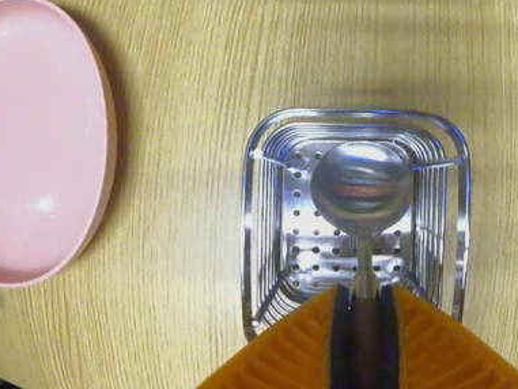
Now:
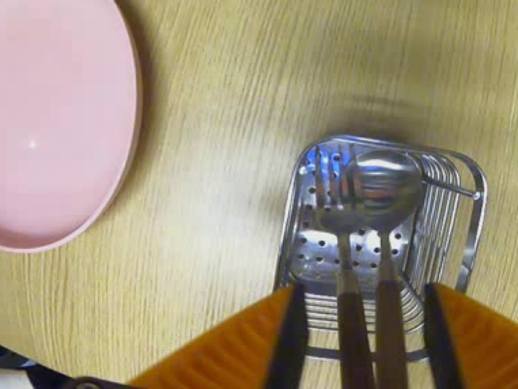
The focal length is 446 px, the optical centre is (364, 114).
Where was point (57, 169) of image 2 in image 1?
[45, 201]
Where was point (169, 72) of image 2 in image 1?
[141, 94]
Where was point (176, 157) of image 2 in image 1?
[157, 178]
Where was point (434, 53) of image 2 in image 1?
[409, 37]
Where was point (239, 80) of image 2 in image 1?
[212, 90]
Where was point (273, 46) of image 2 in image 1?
[242, 52]
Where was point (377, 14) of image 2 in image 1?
[343, 6]
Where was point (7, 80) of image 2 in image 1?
out of view
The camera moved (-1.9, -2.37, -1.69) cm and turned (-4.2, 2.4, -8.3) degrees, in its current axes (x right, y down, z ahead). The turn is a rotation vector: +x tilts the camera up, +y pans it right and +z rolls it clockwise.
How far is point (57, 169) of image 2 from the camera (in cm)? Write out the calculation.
Match in image 1: (45, 201)
Lens distortion: too large to triangulate
Depth by eye: about 23.0 cm
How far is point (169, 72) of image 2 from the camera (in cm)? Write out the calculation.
Match in image 1: (141, 94)
Lens distortion: too large to triangulate
Depth by eye: about 25.2 cm
